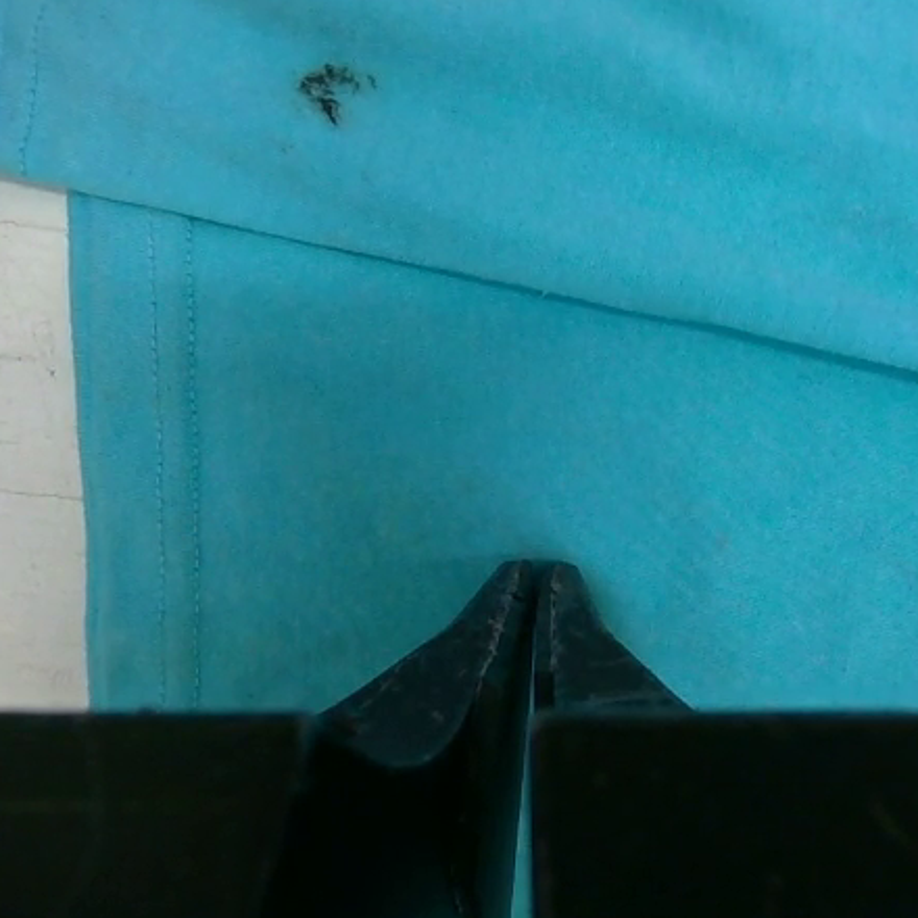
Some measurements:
Are my finger tips less than 0.8 inches off from the teal cloth at pixel 547,326?
No
